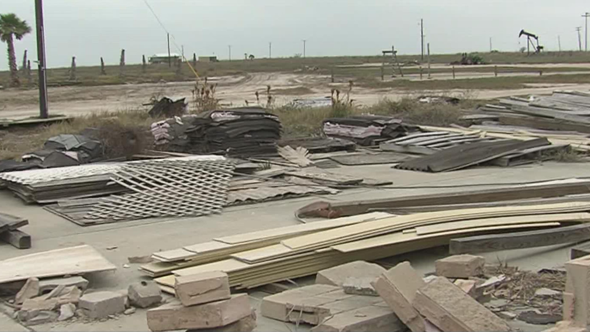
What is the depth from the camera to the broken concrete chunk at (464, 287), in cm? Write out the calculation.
Edge pixels: (456, 279), (475, 292)
Physical size parallel to the image plane ≈ 16.6 cm
Size in pixels = √((475 − 456)² + (292 − 279)²) = 23 px
Focal length ≈ 750 px
Distance = focal length × physical size ÷ size in pixels = 750 × 16.6 ÷ 23 = 541.3 cm
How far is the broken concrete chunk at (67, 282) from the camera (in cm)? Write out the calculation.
Edge pixels: (39, 286), (89, 282)
Physical size parallel to the image plane ≈ 40.3 cm
Size in pixels = √((89 − 39)² + (286 − 282)²) = 50 px
Distance = focal length × physical size ÷ size in pixels = 750 × 40.3 ÷ 50 = 604.5 cm
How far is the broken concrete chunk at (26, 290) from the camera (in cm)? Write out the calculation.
Edge pixels: (37, 277), (17, 304)
Physical size parallel to the image plane ≈ 26.1 cm
Size in pixels = √((37 − 17)² + (304 − 277)²) = 34 px
Distance = focal length × physical size ÷ size in pixels = 750 × 26.1 ÷ 34 = 575.7 cm
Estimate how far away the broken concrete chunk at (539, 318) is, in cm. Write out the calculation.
Edge pixels: (518, 315), (558, 321)
Physical size parallel to the image plane ≈ 28.9 cm
Size in pixels = √((558 − 518)² + (321 − 315)²) = 40 px
Distance = focal length × physical size ÷ size in pixels = 750 × 28.9 ÷ 40 = 541.9 cm
